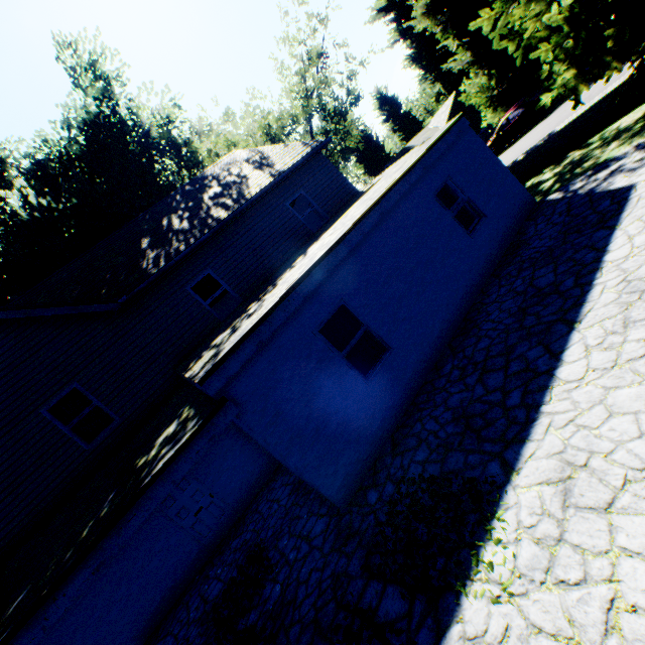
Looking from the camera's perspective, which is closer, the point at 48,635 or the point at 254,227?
the point at 48,635

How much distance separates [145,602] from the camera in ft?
27.6

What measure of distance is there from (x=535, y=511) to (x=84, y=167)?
3448 centimetres

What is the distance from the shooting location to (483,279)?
8289 millimetres

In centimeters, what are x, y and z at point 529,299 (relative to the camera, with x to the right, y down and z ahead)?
(396, -43, 617)

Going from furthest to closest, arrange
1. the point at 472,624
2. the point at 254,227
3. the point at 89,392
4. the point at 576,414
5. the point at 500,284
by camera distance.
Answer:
1. the point at 254,227
2. the point at 89,392
3. the point at 500,284
4. the point at 576,414
5. the point at 472,624

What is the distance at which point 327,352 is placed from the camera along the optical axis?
6352mm

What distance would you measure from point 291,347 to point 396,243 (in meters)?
3.59

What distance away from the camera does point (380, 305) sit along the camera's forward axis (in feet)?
23.0

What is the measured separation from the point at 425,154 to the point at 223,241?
6.99m

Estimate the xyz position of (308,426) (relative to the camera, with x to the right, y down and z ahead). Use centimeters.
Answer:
(-25, 191, 590)

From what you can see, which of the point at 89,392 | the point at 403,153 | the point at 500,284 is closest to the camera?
the point at 500,284

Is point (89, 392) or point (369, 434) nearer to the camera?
point (369, 434)

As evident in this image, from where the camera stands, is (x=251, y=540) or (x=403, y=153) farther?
(x=403, y=153)

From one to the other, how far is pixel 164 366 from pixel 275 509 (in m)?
5.23

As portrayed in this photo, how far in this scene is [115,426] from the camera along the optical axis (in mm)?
9039

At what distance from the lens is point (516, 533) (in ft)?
10.7

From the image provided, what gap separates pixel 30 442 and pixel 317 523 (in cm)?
780

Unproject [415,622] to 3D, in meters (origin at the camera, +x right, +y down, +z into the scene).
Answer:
(0.98, 3.14, 3.38)

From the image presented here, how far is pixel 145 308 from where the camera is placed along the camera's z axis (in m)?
9.97

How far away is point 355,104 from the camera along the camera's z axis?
20125 mm

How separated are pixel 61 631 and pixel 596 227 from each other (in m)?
14.9

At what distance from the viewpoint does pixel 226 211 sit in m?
11.7
